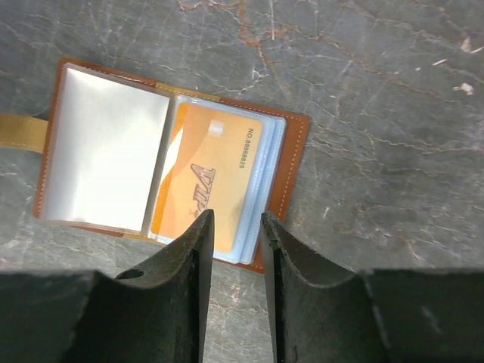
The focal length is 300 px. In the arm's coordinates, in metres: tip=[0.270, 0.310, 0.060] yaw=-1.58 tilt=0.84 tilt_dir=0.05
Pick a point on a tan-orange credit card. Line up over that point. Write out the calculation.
Tan-orange credit card: at (209, 177)
Where the gripper would land: (241, 208)
Gap right in the image ≈ -0.020 m
Gap up in the image ≈ 0.020 m
Image right, in the arm's axes = (cos(yaw), sin(yaw)) = (cos(-1.58), sin(-1.58)) = (-0.009, -1.000)
Image up, in the arm's axes = (-sin(yaw), cos(yaw)) = (1.000, -0.009)
Move = gap right × image right + gap up × image up = -0.020 × (-0.009, -1.000) + 0.020 × (1.000, -0.009) = (0.020, 0.020) m
Target = tip + move = (0.270, 0.310) + (0.020, 0.020) = (0.290, 0.330) m
Length of the move = √(0.020² + 0.020²) = 0.028 m
Already lined up (within 0.02 m)? 0.028 ≥ 0.02, so no
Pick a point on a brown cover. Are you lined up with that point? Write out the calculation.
Brown cover: at (296, 122)
Where the gripper would land: (241, 208)
Gap right in the image ≈ 0.035 m
Gap up in the image ≈ 0.052 m
Image right, in the arm's axes = (cos(yaw), sin(yaw)) = (cos(-1.58), sin(-1.58)) = (-0.009, -1.000)
Image up, in the arm's axes = (-sin(yaw), cos(yaw)) = (1.000, -0.009)
Move = gap right × image right + gap up × image up = 0.035 × (-0.009, -1.000) + 0.052 × (1.000, -0.009) = (0.052, -0.035) m
Target = tip + move = (0.270, 0.310) + (0.052, -0.035) = (0.322, 0.275) m
Length of the move = √(0.052² + (-0.035)²) = 0.063 m
Lined up (within 0.02 m)? 0.063 ≥ 0.02, so no
